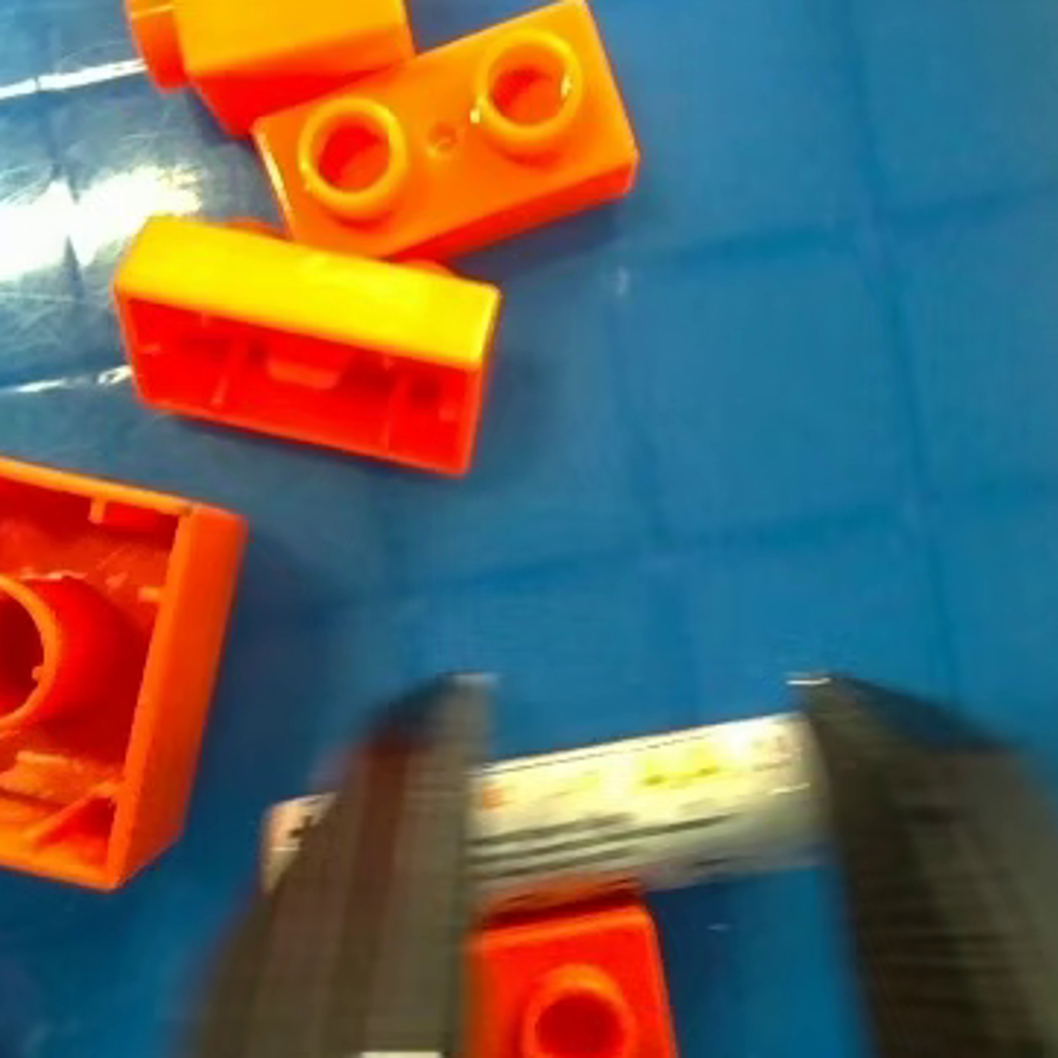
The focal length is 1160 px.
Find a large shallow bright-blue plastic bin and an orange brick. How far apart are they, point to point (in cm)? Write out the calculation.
Large shallow bright-blue plastic bin: at (971, 375), depth ≈ 12.1 cm
Orange brick: at (492, 135), depth ≈ 10.8 cm
Gap across the image ≈ 5.5 cm
Depth gap = 12.1 - 10.8 = 1.3 cm
Distance = √(gap across the image² + depth gap²) = √(5.5² + 1.3²) = 5.7 cm
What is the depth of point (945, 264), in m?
0.121
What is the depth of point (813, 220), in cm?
12.0
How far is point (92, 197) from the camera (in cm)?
12.1
